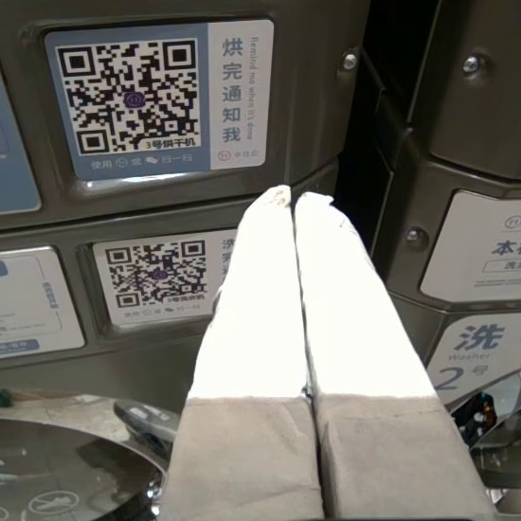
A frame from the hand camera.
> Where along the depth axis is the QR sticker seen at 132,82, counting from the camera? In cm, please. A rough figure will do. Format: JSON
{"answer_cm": 29}
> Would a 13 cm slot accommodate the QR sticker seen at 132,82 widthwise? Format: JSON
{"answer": true}
